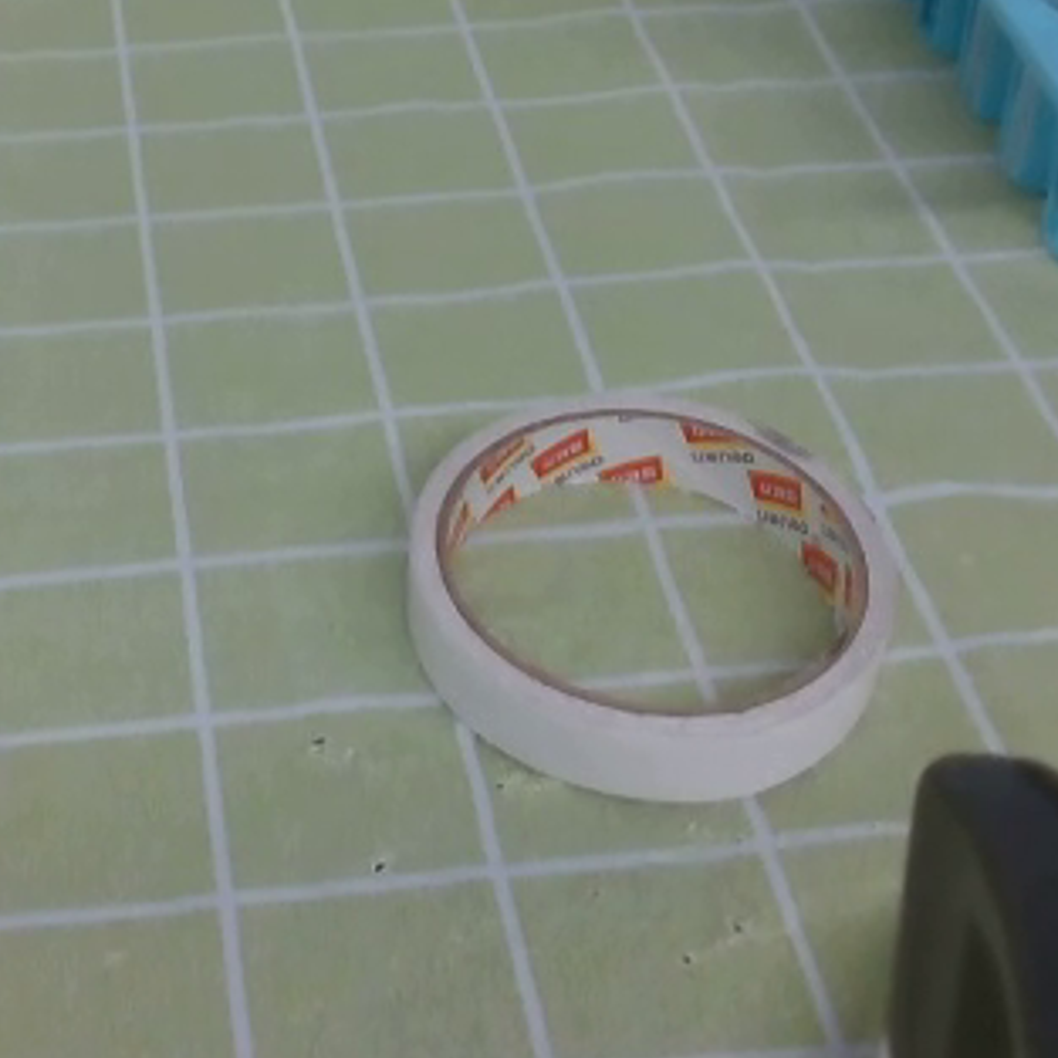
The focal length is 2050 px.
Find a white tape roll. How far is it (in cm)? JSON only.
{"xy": [596, 741], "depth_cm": 39.1}
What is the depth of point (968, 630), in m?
0.435
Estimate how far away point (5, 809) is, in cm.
39.6
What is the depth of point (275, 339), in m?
0.509
